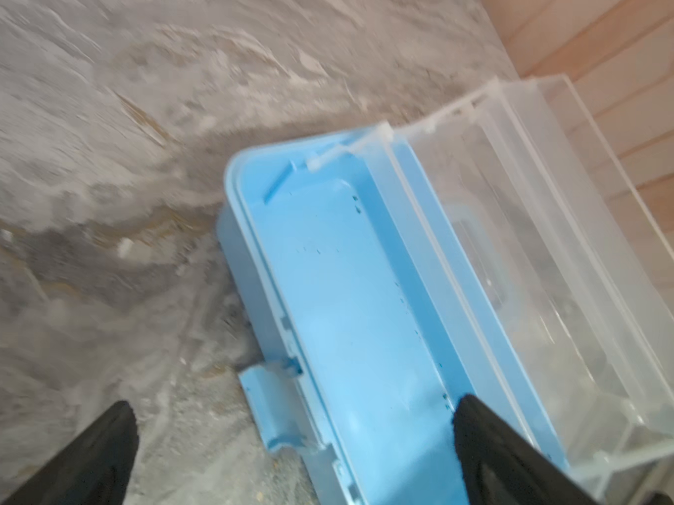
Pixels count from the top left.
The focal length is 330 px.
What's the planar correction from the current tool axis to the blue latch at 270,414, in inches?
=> 0.5 inches to the left, then 4.2 inches down
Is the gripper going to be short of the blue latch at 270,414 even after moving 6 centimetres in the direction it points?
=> yes
